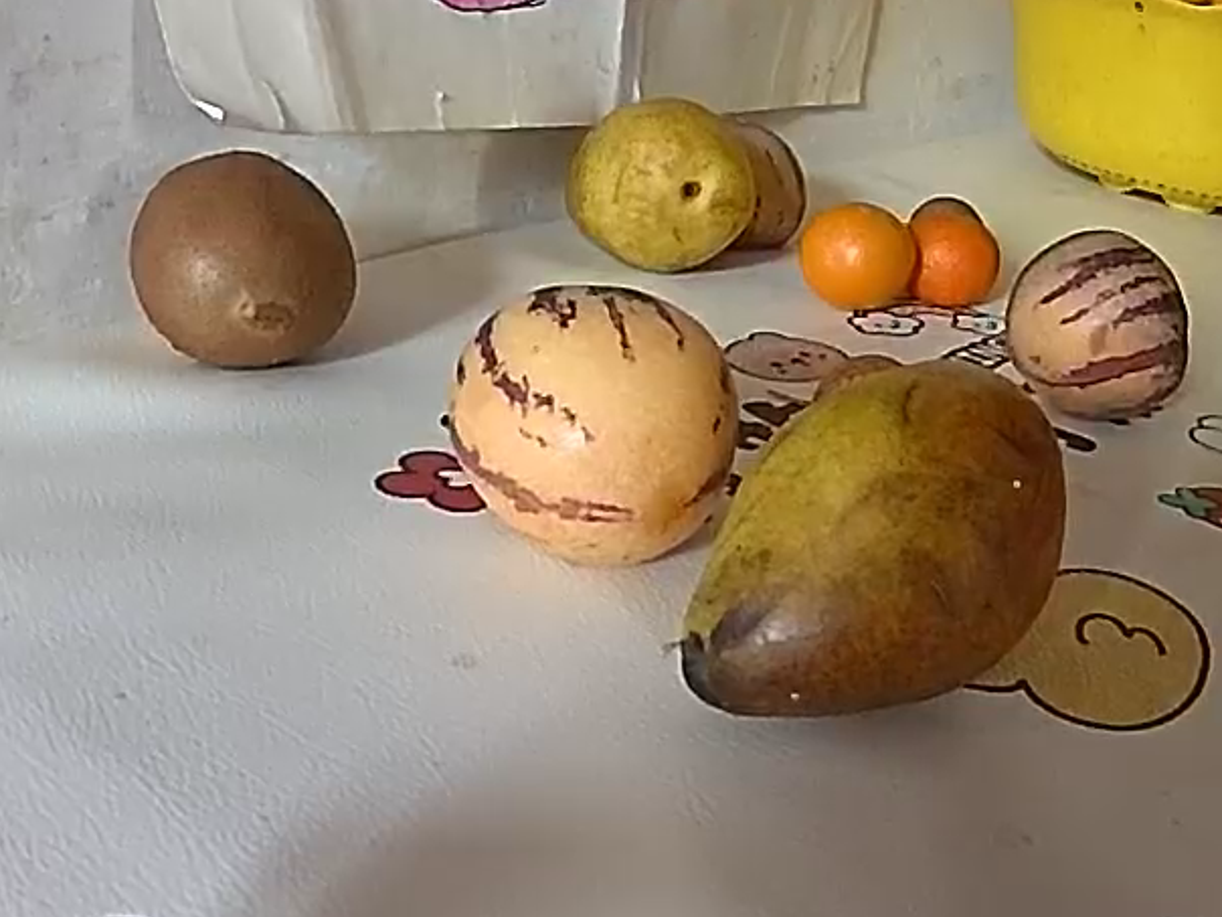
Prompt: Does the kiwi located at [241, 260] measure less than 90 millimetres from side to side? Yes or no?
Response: yes

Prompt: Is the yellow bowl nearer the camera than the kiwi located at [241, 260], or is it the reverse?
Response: the kiwi

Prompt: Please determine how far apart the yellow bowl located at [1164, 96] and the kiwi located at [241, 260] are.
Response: 430 millimetres

